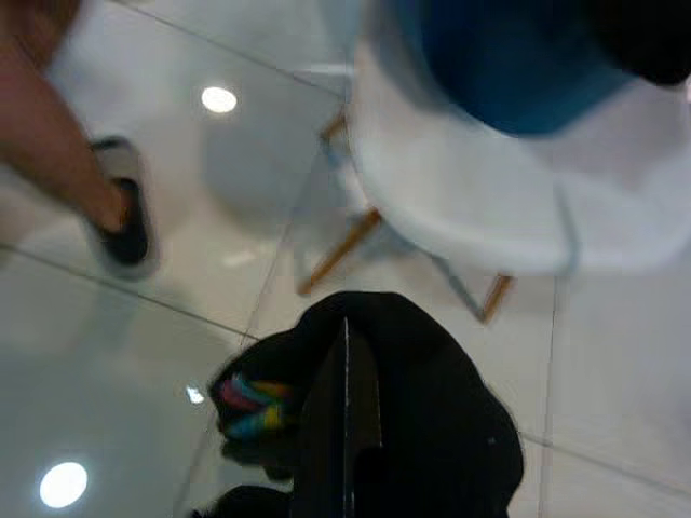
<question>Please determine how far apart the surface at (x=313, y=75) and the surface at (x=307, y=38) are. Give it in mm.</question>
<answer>Straight line: 106 mm.</answer>
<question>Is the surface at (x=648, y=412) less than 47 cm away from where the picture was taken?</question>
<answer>Nope</answer>
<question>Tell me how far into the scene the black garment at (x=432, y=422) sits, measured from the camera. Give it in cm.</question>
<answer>Around 8.9 cm.</answer>
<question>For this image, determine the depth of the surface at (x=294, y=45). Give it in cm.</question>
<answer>The camera is 98.1 cm from the surface at (x=294, y=45).</answer>
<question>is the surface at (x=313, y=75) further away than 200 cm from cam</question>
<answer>Nope</answer>
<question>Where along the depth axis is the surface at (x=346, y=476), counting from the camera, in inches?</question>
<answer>Roughly 2.9 in from the viewpoint.</answer>
